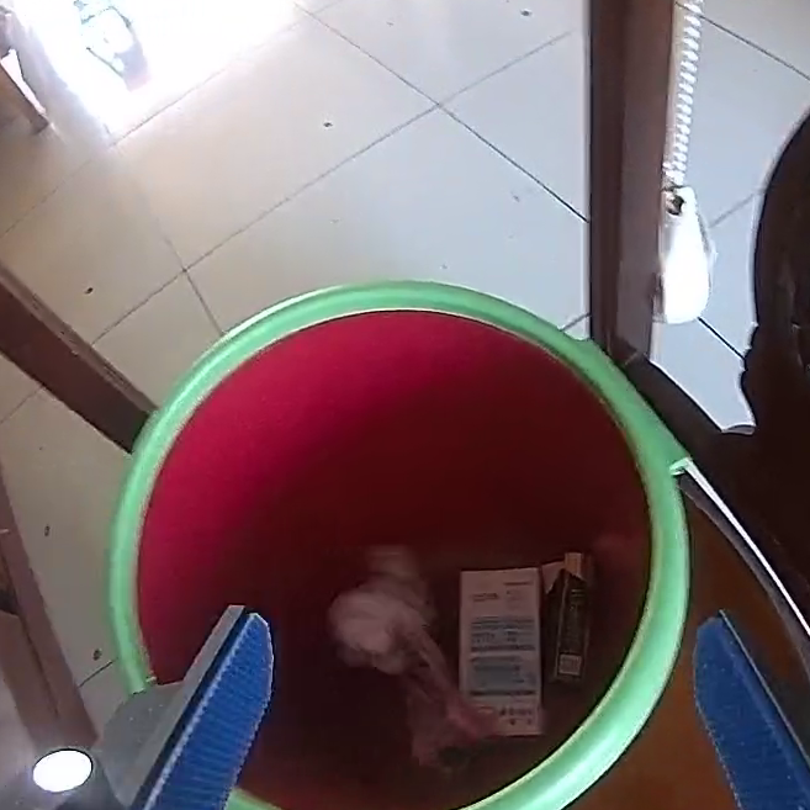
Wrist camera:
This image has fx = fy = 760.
Prompt: camera frame: the location of the crumpled pinkish wrapper at (386, 601) relative to the dark small box at (570, 612), as left/right, up/down, forward/back distances? Answer in m. Count left and up and forward as positive. Return JSON.
Response: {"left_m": 0.115, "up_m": 0.008, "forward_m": -0.006}

Prompt: Is the white carton at (499, 650) narrow enough to fit between gripper fingers that open to 0.02 m? Return JSON.
Response: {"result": false}

